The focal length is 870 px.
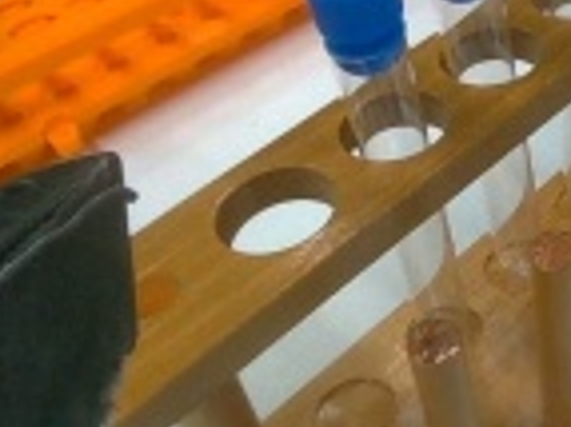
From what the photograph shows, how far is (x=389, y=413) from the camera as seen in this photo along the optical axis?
0.209 m

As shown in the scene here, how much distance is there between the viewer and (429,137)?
0.604 feet

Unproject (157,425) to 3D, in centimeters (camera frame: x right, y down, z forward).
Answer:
(-1.9, 3.2, 14.3)

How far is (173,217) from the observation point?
6.68 inches

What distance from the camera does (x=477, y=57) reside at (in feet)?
0.569

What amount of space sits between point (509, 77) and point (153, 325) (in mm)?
86

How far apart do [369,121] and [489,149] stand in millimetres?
25

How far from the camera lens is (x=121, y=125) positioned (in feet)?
1.175

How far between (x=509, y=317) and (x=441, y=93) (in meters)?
0.071

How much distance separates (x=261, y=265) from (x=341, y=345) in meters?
0.099

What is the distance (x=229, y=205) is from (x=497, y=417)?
0.082 metres

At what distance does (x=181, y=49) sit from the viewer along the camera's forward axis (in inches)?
13.87

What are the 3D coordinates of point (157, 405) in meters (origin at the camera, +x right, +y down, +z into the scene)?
(-0.019, 0.029, 0.142)

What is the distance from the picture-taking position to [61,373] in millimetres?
80

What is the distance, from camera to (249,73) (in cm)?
36.4

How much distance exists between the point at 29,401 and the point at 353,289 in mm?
190

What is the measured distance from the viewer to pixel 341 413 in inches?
8.40

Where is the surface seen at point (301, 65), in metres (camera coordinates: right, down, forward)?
(0.008, -0.061, 0.359)
